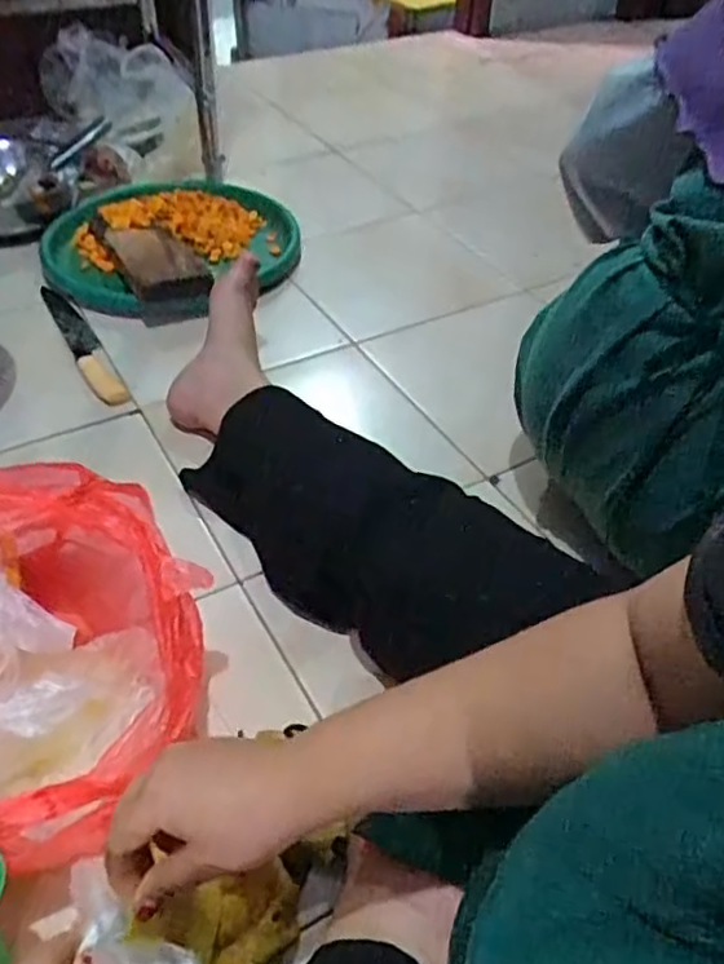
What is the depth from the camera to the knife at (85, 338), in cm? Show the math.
Edge pixels: (46, 285), (115, 406)
Real size across the view ≈ 18.1 cm
Size in pixels = sqrt((115 - 46)^2 + (406 - 285)^2) = 139 px
Focal length ≈ 760 px
Distance = focal length * real size / size in pixels = 760 * 18.1 / 139 = 99.0 cm
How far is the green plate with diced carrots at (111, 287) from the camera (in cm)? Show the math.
Edge pixels: (39, 258), (301, 243)
Real size across the view ≈ 39.5 cm
Size in pixels = sqrt((301 - 39)^2 + (258 - 243)^2) = 262 px
Distance = focal length * real size / size in pixels = 760 * 39.5 / 262 = 114.6 cm
